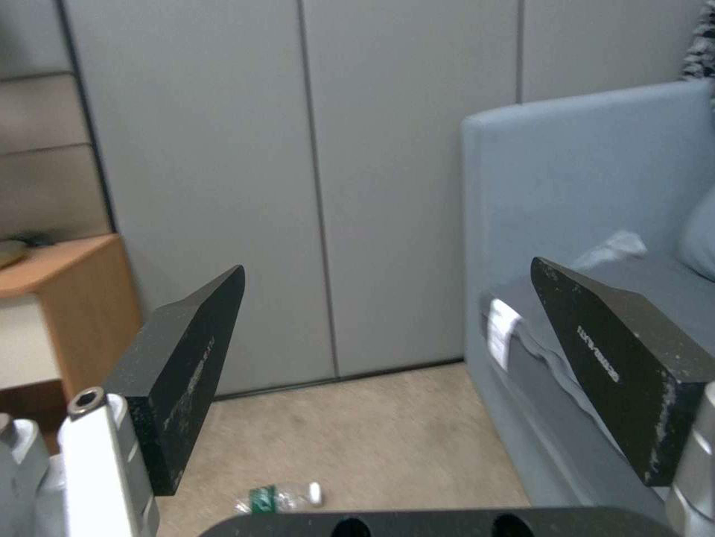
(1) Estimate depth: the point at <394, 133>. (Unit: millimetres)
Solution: 843 mm
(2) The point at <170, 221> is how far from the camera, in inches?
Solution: 33.3 in
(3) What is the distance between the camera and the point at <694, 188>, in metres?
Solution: 0.790 m
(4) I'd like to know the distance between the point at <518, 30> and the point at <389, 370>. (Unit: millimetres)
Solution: 733 mm
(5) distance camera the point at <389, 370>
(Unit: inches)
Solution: 42.3 in
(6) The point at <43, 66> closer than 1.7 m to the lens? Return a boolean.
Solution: true
